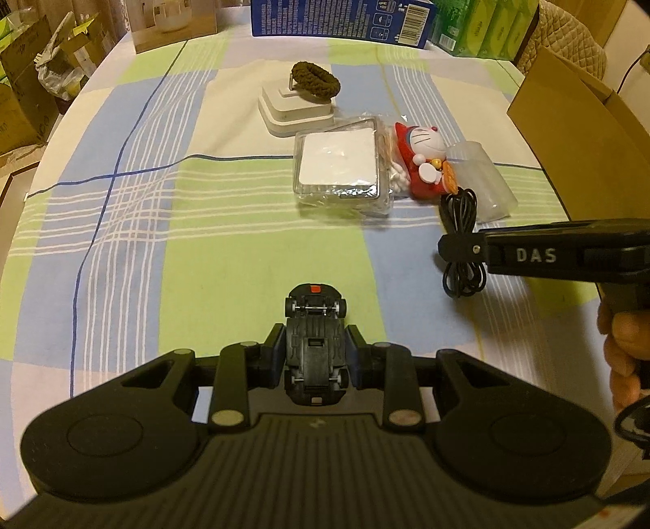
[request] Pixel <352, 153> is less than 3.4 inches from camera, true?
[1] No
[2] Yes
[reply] 1
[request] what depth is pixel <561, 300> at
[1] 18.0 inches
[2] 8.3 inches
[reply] 2
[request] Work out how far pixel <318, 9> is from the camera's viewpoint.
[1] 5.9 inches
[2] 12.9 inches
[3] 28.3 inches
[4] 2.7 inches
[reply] 2
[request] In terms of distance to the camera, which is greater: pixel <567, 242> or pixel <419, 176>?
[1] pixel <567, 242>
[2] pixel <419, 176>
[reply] 2
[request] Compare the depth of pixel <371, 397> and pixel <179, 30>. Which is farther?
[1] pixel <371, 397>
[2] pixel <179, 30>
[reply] 2
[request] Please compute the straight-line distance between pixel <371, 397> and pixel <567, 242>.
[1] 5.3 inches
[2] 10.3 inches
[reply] 1
